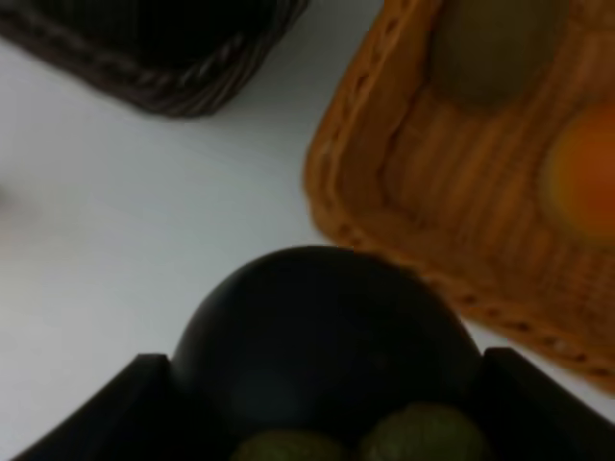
Operator: Please report the distance between the lens and the mangosteen @ (322, 327). Answer in cm. Return JSON.
Robot: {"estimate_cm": 9.7}
Operator: Tell me which of the point at (50, 262) and the point at (289, 294) sits nearer to the lens. Return JSON.
Robot: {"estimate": "point at (289, 294)"}
Operator: Identify the one closer to the camera: the point at (538, 227) or the point at (361, 326). Return JSON.
Robot: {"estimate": "point at (361, 326)"}
Operator: The point at (585, 48) — depth? Answer in cm. Return JSON.
Robot: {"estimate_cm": 30.5}
Operator: Looking at this photo, what's the depth of the point at (366, 334)? Answer in cm. Return JSON.
Robot: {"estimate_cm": 9.7}
